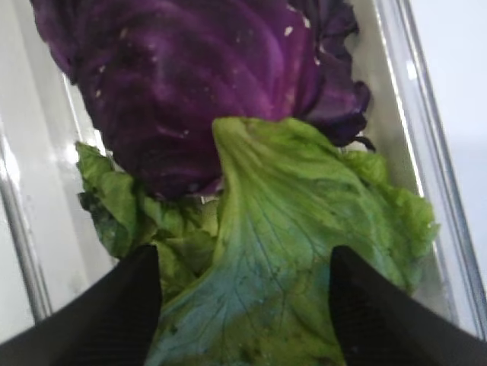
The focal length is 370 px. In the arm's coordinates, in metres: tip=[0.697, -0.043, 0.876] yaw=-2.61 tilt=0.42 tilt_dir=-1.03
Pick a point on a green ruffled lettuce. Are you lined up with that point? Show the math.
Green ruffled lettuce: at (304, 229)
Spot straight below the gripper: (244, 265)
Offset right in the picture ≈ 0.021 m
Offset up in the picture ≈ 0.013 m
Picture right, in the arm's axes = (cos(yaw), sin(yaw)) = (cos(-2.61), sin(-2.61)) = (-0.862, -0.507)
Picture up, in the arm's axes = (-sin(yaw), cos(yaw)) = (0.507, -0.862)
Move = offset right × picture right + offset up × picture up = 0.021 × (-0.862, -0.507) + 0.013 × (0.507, -0.862) = (-0.012, -0.022) m
New position = tip + move = (0.697, -0.043) + (-0.012, -0.022) = (0.685, -0.065) m
Length of the move = √((-0.012)² + (-0.022)²) = 0.025 m
Lined up (within 0.02 m)? 0.025 ≥ 0.02, so no
